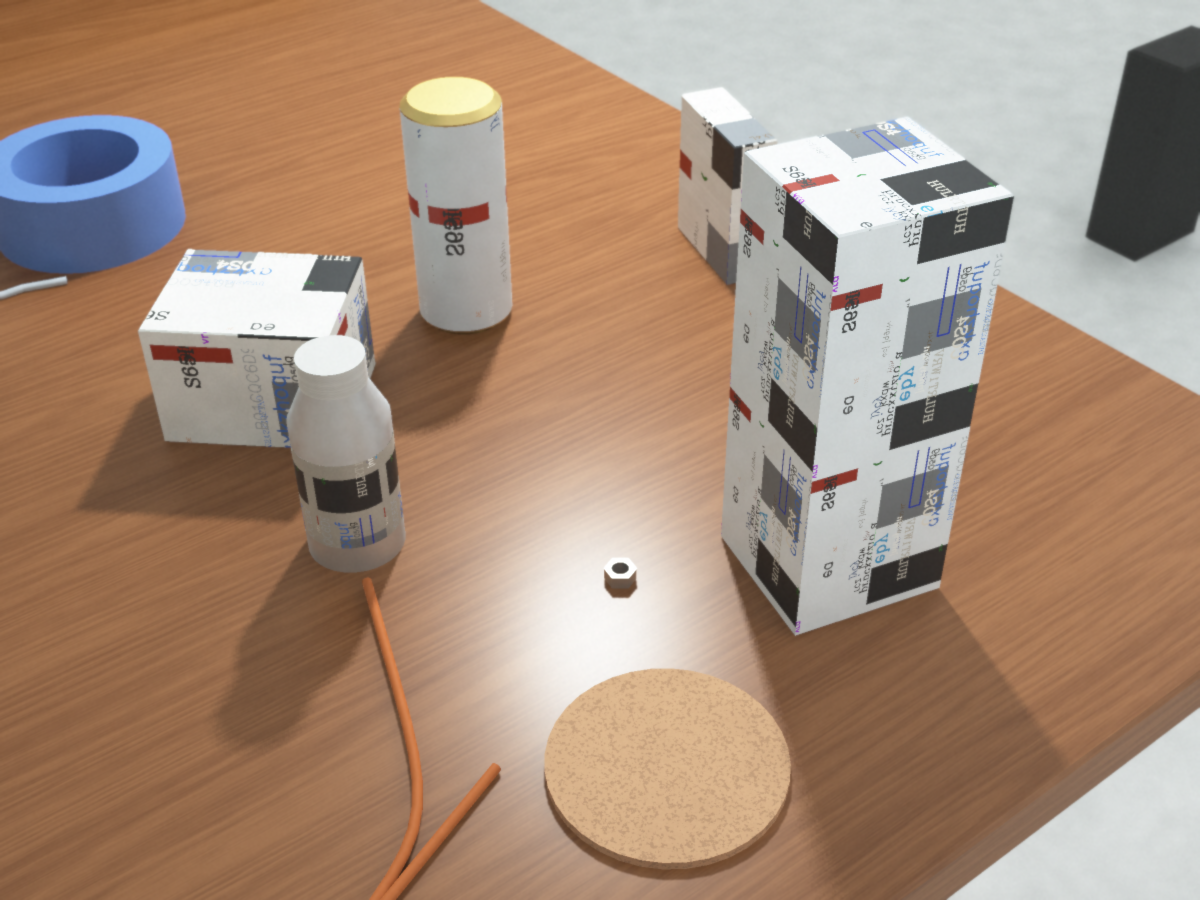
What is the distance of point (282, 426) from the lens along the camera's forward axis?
2.404 feet

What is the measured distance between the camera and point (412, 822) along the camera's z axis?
0.554 m

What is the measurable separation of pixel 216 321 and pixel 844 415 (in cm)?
32.0

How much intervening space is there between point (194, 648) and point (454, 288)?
0.259 meters

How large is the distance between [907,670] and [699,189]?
35.7cm

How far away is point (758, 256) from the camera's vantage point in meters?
0.574

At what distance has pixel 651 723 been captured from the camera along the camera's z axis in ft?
1.944

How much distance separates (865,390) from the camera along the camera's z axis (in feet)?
1.845

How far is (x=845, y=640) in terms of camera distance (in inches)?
24.95

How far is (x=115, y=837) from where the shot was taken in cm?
55.5

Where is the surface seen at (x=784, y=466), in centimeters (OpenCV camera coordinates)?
(7.6, 0.7, 60.1)

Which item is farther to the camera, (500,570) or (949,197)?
(500,570)

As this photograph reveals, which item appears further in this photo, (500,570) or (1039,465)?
(1039,465)

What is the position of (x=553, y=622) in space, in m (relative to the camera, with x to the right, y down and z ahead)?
(-0.021, 0.076, 0.643)

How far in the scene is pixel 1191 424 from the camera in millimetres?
752

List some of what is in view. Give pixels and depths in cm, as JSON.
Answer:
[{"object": "can", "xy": [458, 203], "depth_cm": 76.5}, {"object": "box", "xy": [715, 174], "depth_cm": 83.8}]

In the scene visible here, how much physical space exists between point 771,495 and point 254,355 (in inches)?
10.39

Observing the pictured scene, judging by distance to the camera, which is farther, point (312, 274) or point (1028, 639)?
point (312, 274)
